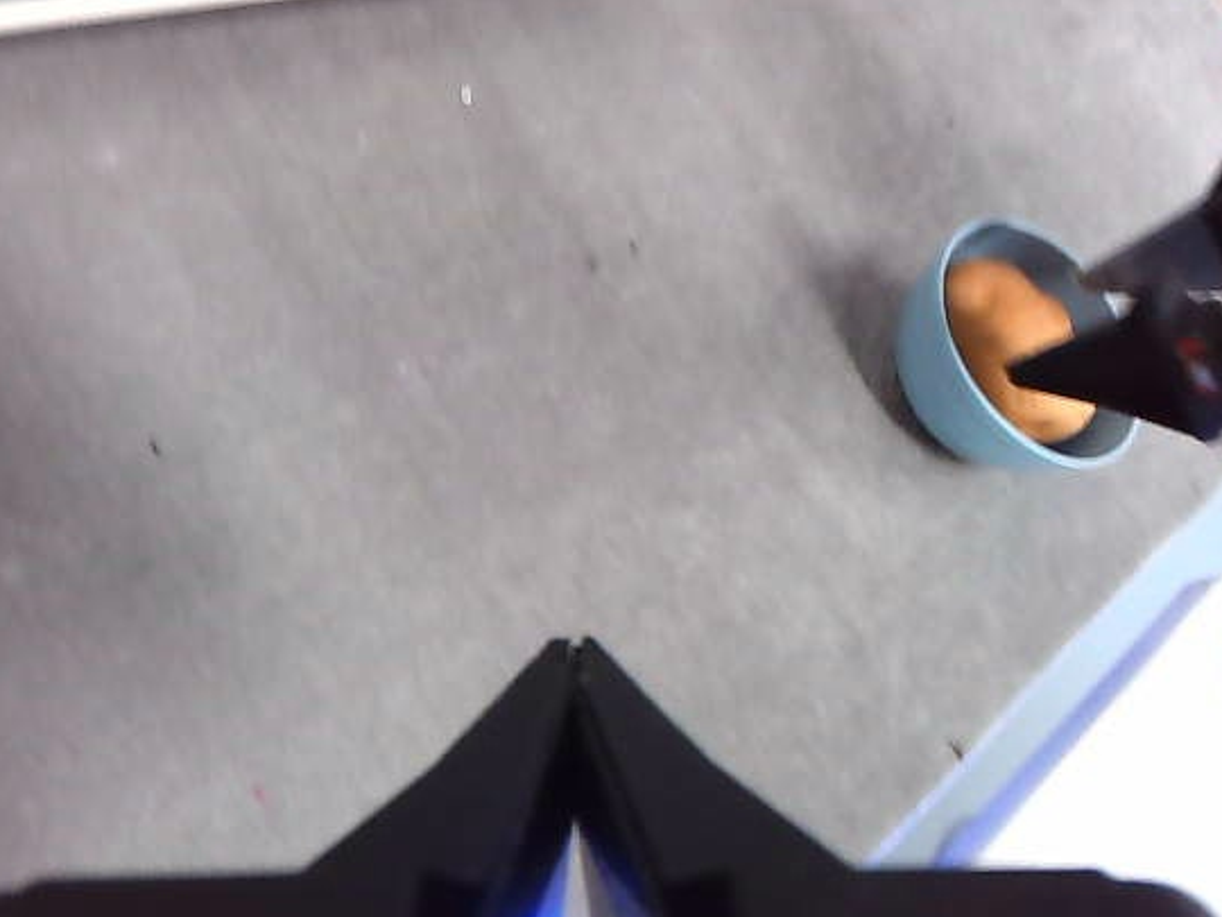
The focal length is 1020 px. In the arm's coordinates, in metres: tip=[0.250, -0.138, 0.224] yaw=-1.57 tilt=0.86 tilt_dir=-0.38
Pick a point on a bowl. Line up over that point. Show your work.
Bowl: at (962, 386)
Where the gripper would land: (284, 845)
Gap right in the image ≈ 0.247 m
Gap up in the image ≈ 0.182 m
Image right, in the arm's axes = (cos(yaw), sin(yaw)) = (cos(-1.57), sin(-1.57)) = (0.001, -1.000)
Image up, in the arm's axes = (-sin(yaw), cos(yaw)) = (1.000, 0.001)
Move = gap right * image right + gap up * image up = 0.247 * (0.001, -1.000) + 0.182 * (1.000, 0.001) = (0.182, -0.247) m
New position = tip + move = (0.250, -0.138) + (0.182, -0.247) = (0.432, -0.385) m
Distance to move = sqrt(0.182^2 + (-0.247)^2) = 0.307 m
Already lined up (within 0.02 m)? 0.307 >= 0.02, so no
